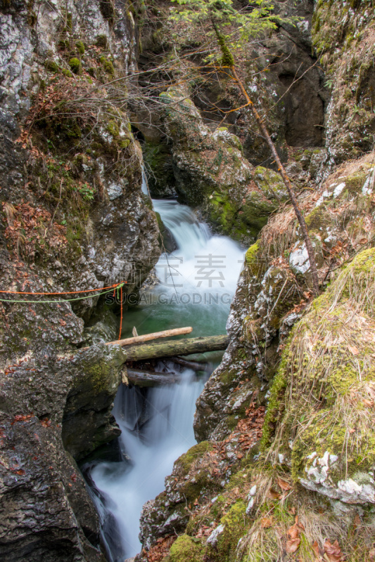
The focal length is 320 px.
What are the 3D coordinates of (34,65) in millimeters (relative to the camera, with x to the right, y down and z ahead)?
(-2308, -3245, 4785)

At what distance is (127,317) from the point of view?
811cm

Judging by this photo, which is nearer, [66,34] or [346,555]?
[346,555]

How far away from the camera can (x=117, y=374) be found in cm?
514

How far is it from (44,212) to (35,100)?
5.40ft

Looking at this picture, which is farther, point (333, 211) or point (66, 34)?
point (66, 34)

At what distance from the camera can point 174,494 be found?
3525 millimetres

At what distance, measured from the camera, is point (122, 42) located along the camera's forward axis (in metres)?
8.34

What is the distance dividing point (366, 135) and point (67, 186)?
573cm

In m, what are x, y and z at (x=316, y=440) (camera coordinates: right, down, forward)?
(0.78, 0.96, 1.92)

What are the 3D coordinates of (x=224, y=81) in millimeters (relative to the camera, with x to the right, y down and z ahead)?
(1413, -7704, 12281)

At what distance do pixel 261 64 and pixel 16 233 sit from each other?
536 inches

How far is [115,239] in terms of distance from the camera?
654 cm

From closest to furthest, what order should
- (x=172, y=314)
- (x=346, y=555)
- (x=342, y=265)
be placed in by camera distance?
1. (x=346, y=555)
2. (x=342, y=265)
3. (x=172, y=314)

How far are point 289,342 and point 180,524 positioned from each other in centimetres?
230

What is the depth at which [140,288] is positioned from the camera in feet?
28.0

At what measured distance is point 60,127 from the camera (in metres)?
5.30

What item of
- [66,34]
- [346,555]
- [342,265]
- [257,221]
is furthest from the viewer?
[257,221]

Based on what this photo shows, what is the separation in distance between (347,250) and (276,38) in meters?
14.7

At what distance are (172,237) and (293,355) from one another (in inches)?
331

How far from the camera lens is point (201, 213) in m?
11.3

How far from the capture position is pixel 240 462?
3.18 metres
